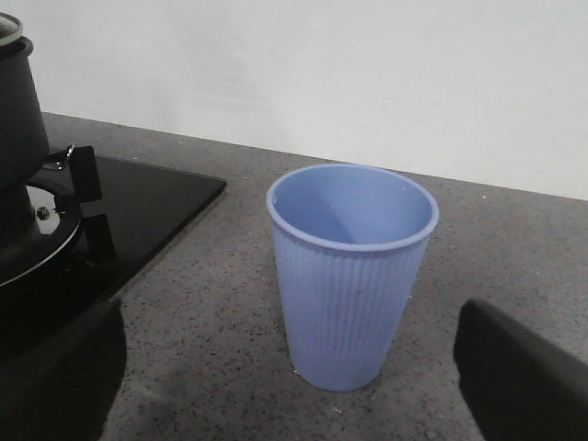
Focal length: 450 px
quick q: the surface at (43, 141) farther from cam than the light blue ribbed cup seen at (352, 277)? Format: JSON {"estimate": true}
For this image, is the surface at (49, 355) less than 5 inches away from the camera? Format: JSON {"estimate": true}
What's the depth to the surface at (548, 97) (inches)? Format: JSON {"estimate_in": 16.3}
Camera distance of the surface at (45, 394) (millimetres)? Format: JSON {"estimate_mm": 80}
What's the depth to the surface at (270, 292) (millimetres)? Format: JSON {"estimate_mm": 319}
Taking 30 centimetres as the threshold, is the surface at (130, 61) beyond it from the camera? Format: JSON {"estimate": true}
